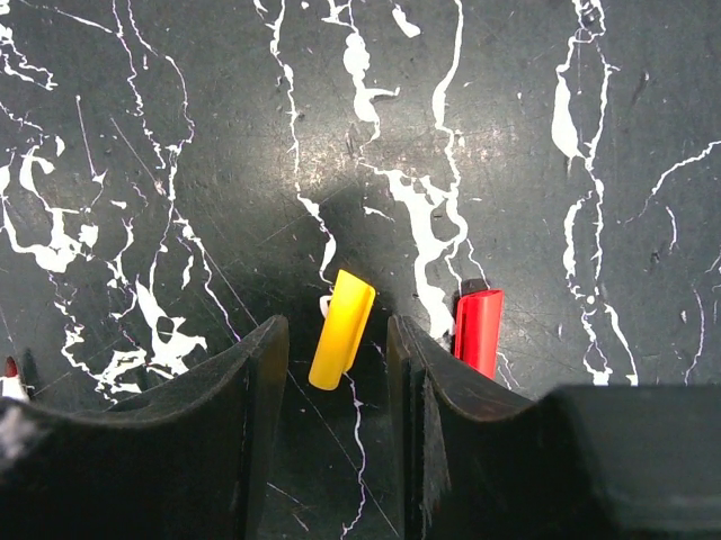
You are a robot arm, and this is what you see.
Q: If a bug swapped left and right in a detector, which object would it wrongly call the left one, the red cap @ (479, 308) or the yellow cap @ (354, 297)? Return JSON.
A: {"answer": "the red cap"}
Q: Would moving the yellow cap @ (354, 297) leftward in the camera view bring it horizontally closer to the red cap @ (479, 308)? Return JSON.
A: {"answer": "no"}
